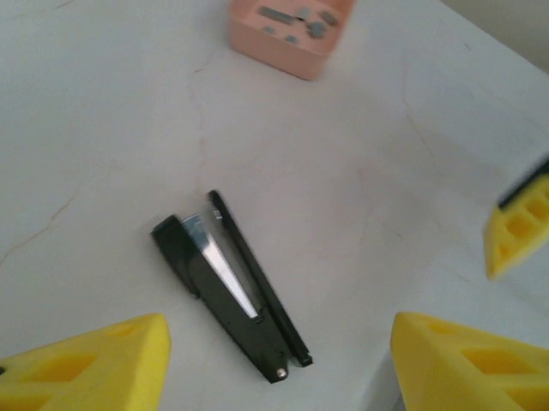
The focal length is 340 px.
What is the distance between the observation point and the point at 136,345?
0.07 meters

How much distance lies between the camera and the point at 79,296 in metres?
0.24

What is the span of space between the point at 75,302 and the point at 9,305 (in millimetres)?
42

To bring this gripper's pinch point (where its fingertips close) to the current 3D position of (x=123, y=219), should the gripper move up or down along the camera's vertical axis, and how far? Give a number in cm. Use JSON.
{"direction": "up", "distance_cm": 2.3}

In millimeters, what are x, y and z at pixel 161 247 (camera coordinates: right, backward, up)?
(-84, -250, -32)

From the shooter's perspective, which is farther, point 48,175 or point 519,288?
point 519,288

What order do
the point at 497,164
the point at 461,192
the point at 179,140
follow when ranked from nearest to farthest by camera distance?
the point at 179,140 < the point at 461,192 < the point at 497,164

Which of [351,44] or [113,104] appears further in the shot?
[351,44]

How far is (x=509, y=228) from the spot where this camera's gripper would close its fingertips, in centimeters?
15.2

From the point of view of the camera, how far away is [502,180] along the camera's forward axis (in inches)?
15.67

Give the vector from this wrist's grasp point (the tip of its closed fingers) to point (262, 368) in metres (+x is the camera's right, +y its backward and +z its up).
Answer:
(-0.010, -0.133, -0.076)

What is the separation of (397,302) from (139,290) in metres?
0.22

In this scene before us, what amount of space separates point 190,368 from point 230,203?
0.14 metres

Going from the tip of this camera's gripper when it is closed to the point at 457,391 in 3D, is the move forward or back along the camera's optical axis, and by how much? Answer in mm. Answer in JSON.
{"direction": "back", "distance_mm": 32}

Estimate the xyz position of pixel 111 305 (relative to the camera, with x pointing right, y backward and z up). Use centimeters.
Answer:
(-12.1, -24.7, -7.4)

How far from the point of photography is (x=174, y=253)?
24.9 cm

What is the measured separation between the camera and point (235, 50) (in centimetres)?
40.2

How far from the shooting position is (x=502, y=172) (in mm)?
404

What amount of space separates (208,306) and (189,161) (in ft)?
0.47

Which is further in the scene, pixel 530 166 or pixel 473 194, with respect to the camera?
pixel 530 166

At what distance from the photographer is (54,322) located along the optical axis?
23.5cm

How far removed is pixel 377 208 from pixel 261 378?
0.19 m

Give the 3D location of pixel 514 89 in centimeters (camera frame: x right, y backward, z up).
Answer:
(35.3, -49.3, 17.1)

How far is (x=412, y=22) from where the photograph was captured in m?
0.52

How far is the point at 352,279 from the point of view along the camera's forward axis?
0.30m

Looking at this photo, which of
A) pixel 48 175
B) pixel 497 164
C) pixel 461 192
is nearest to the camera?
pixel 48 175

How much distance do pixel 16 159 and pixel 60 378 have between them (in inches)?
11.24
